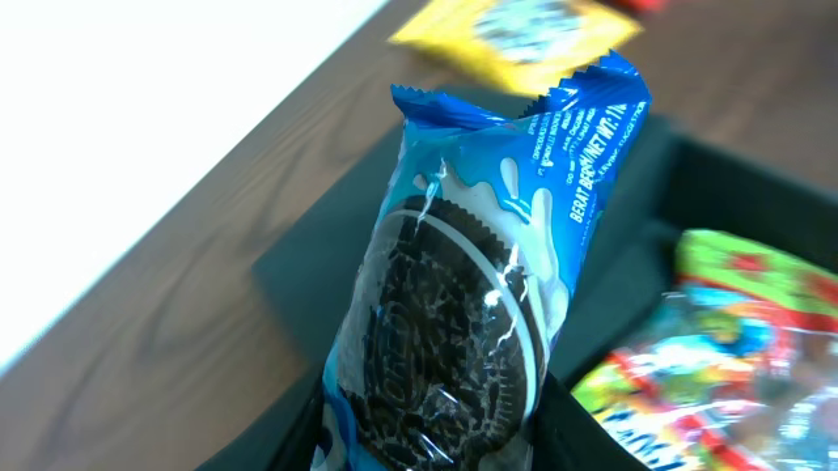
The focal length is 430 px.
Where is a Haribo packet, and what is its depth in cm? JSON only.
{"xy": [519, 41], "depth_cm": 32.6}
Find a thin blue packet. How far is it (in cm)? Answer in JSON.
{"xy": [502, 182], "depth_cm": 7.2}
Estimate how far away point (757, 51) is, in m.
0.299
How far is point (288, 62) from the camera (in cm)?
40.6
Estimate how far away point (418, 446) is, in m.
0.061
